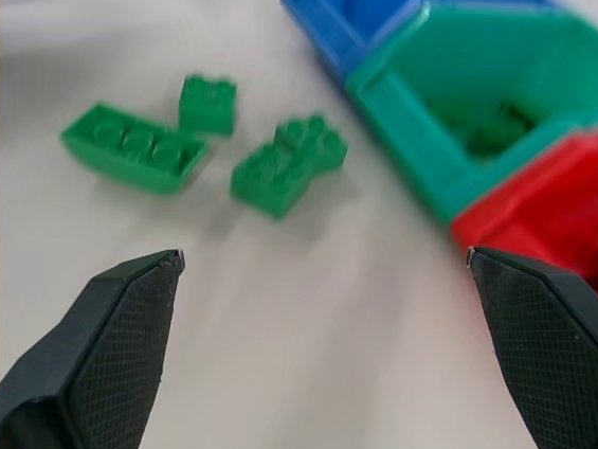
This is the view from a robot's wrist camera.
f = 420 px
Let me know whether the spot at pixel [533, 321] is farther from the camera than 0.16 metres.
No
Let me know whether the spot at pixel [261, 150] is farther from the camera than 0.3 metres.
No
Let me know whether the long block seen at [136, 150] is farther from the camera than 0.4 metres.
No
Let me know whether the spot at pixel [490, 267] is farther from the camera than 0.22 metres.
No
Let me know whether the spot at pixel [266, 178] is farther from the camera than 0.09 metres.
Yes
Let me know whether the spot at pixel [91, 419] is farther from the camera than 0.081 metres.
No
